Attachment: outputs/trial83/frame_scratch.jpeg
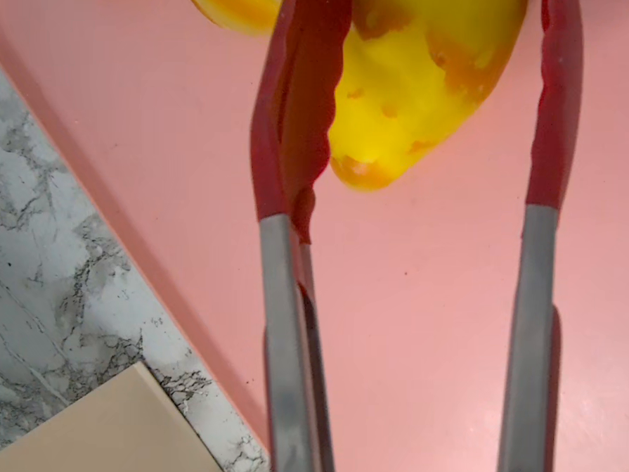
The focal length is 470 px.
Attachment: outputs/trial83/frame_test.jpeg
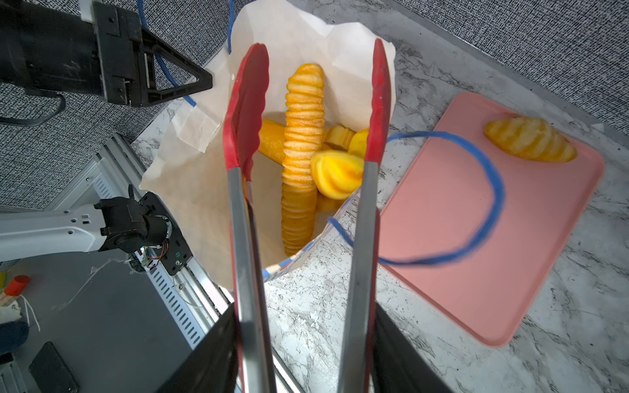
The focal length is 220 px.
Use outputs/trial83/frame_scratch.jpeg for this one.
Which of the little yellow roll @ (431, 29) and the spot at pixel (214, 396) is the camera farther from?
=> spot at pixel (214, 396)
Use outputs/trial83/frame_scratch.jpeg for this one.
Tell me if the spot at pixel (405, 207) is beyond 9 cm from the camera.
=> Yep.
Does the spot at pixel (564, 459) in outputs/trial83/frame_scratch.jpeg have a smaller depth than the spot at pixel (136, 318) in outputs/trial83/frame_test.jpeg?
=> Yep.
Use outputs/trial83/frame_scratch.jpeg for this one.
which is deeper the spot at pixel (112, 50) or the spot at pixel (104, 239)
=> spot at pixel (104, 239)
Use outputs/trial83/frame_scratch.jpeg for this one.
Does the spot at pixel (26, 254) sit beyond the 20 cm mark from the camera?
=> Yep.
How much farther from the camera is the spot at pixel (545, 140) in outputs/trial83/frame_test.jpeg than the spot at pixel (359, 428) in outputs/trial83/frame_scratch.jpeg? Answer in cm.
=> 12.5
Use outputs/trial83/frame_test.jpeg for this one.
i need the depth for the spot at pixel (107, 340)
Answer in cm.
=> 49.0
